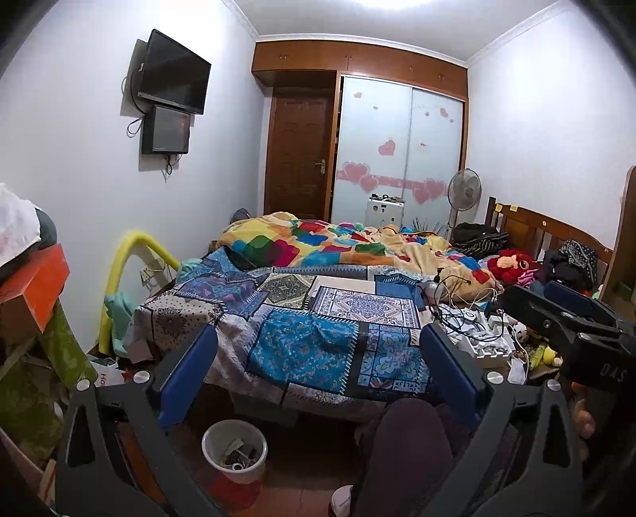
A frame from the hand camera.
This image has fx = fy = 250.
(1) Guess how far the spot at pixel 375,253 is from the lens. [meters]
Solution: 1.04 metres.
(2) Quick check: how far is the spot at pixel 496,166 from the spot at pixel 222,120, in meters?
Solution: 2.51 metres.
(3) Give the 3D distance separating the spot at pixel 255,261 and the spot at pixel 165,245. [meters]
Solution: 0.80 metres.
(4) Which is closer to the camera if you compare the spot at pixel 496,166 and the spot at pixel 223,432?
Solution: The spot at pixel 223,432.
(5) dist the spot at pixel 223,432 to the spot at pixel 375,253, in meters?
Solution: 0.90 metres.
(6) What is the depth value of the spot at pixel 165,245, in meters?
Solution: 1.39 metres.
